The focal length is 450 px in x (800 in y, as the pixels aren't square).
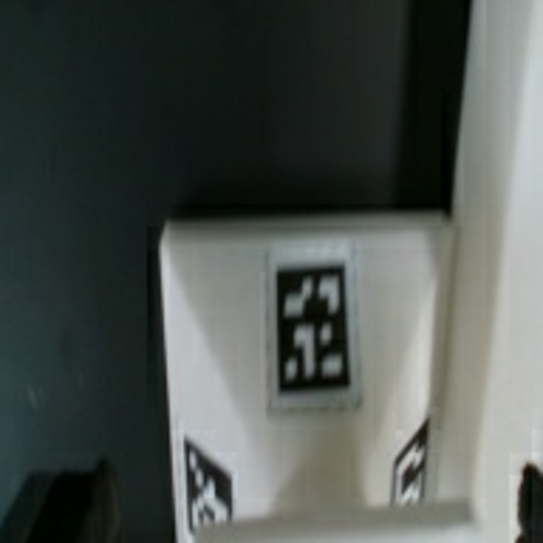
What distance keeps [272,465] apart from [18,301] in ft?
0.270

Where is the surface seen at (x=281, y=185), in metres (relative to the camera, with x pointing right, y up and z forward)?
(0.003, 0.015, 0.134)

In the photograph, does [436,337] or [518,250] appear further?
[436,337]

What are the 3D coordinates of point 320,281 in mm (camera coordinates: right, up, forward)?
(14, -2, 125)

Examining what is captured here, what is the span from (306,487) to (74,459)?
7.9 cm

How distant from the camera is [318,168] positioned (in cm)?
13.3

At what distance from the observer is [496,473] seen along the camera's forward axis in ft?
0.400

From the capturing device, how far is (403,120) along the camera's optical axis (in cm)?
13.1

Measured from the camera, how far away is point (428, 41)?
127 millimetres

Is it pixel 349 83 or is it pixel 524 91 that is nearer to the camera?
pixel 524 91

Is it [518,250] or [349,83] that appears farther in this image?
[349,83]

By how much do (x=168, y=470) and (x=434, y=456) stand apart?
8.7cm

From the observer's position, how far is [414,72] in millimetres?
129

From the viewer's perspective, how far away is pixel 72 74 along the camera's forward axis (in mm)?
125

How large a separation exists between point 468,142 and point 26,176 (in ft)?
0.413

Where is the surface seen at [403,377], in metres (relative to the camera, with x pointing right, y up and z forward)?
(0.038, -0.017, 0.129)

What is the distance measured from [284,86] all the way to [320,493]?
6.6cm

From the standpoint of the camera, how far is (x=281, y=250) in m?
0.125

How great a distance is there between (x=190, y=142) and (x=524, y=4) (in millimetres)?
87

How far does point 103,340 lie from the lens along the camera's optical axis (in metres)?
0.142

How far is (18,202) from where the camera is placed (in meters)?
0.132
